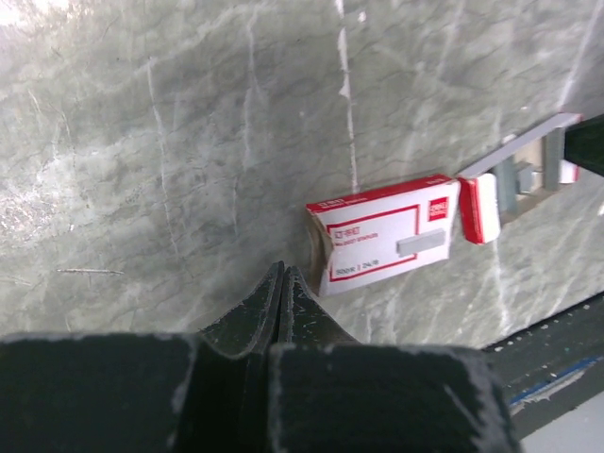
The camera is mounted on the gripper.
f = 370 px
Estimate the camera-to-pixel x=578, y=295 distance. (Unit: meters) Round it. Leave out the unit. 0.26
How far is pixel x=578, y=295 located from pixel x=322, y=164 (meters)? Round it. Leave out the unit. 0.23
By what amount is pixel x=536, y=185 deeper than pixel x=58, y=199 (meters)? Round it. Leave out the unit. 0.07
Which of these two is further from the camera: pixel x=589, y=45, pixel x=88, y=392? pixel x=589, y=45
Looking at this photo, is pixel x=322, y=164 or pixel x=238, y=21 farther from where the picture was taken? pixel x=322, y=164
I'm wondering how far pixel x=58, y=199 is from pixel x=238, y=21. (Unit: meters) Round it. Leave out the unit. 0.08
